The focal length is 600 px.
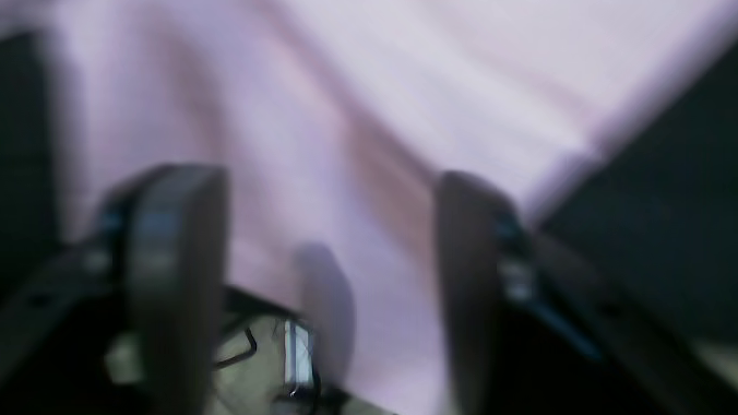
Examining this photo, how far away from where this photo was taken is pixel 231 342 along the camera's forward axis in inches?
8.40

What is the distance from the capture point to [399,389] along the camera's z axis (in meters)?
0.199

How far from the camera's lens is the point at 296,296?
204 millimetres

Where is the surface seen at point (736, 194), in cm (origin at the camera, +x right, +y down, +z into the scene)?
(10.4, -0.3, 17.9)

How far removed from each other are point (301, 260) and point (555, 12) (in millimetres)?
108

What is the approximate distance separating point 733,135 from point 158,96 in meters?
0.176

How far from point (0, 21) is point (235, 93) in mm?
94

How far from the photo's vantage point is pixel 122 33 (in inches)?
8.03

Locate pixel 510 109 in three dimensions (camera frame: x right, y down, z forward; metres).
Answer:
(0.042, -0.029, 0.186)

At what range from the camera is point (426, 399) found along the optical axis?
198mm

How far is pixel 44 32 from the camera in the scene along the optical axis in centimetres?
21.0

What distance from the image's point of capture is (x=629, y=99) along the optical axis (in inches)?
7.12

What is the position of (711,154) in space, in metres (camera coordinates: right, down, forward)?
(0.096, -0.014, 0.179)

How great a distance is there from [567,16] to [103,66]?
0.151m

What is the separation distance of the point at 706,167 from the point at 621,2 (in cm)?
5.3

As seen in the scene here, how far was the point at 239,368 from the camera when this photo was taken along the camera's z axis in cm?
21.5

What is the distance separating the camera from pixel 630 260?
0.186m

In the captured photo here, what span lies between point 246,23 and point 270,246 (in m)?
0.073
